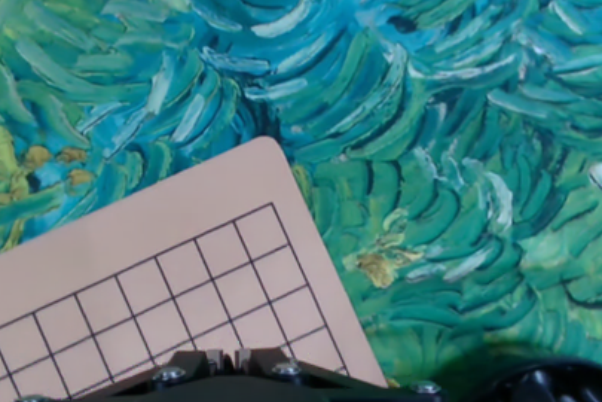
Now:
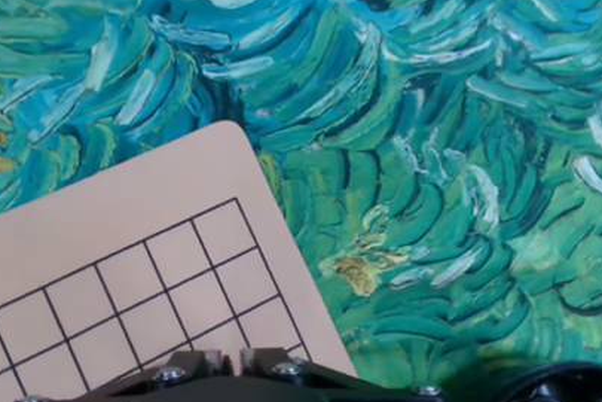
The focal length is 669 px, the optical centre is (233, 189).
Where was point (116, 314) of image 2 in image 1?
[172, 298]
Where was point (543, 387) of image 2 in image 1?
[535, 374]
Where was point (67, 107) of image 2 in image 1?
[133, 128]
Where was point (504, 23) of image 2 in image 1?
[529, 37]
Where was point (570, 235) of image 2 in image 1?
[580, 236]
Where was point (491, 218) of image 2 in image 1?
[504, 220]
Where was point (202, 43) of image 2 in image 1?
[245, 70]
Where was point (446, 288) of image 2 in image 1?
[458, 282]
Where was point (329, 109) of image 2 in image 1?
[356, 124]
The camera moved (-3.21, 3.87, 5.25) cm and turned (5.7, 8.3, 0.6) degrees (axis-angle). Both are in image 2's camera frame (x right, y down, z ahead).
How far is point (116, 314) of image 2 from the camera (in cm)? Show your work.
In image 1: (172, 298)
Lens distortion: small
With the camera's turn undone = (172, 298) rotated by (-5.7, -8.3, -0.6) degrees = (71, 373)
Disparity in y = 373 - 314 = 59 px
Pixels from centre = 373 - 189 = 184 px
Depth = (focal length * move down - pixels from centre * move ahead) / disparity = (669 * 3.87 - 184 * 5.25) / 59 = (2589.03 - 966) / 59 = 1623.03 / 59 = 27.5 cm
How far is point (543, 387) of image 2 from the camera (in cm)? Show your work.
In image 1: (535, 374)
Lens distortion: small
With the camera's turn undone = (535, 374) rotated by (-5.7, -8.3, -0.6) degrees = (434, 433)
Disparity in x = 434 - 543 = -109 px
Pixels from centre = 434 - 233 = 201 px
Depth = (focal length * move right - pixels from centre * move ahead) / disparity = (669 * (-3.21) - 201 * 5.25) / (-109) = (-2147.49 - 1055.25) / (-109) = -3202.74 / (-109) = 29.4 cm
